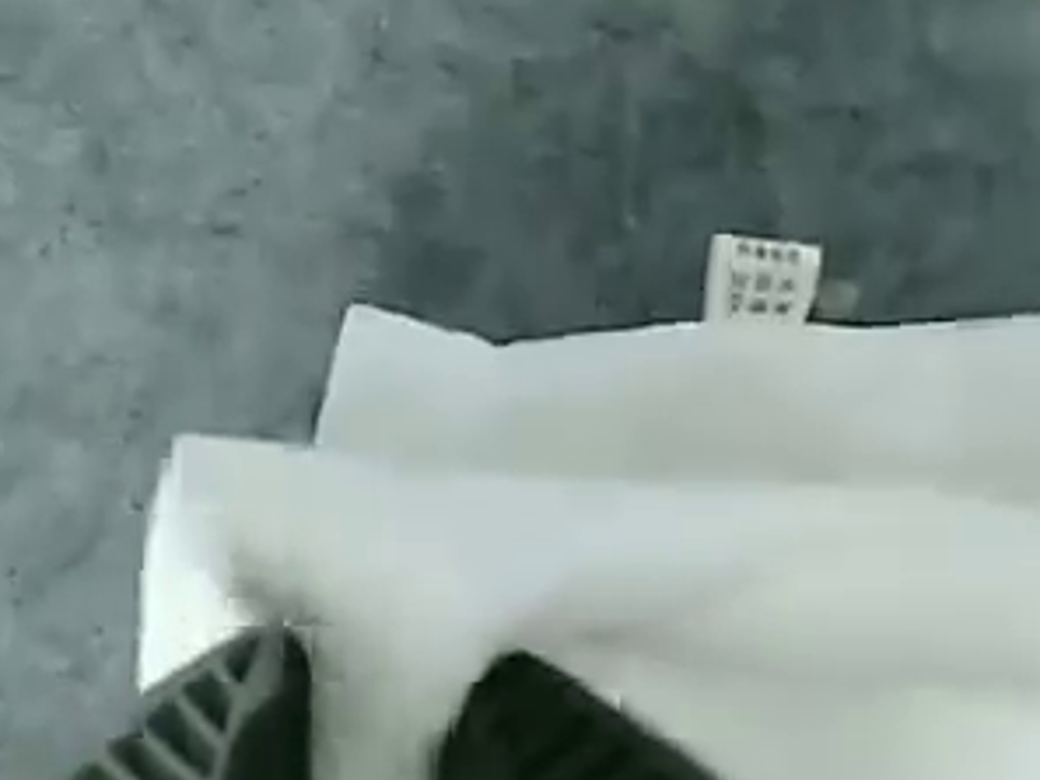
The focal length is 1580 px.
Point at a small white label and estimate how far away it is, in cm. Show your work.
Position in the image: (758, 278)
Edge pixels: (706, 278), (822, 283)
Size in pixels = √((822 − 706)² + (283 − 278)²) = 116 px
Physical size ≈ 1.6 cm
Distance = focal length × physical size ÷ size in pixels = 1580 × 1.6 ÷ 116 = 21.8 cm
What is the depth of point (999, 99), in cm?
21.7
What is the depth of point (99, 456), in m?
0.209
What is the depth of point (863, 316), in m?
0.217
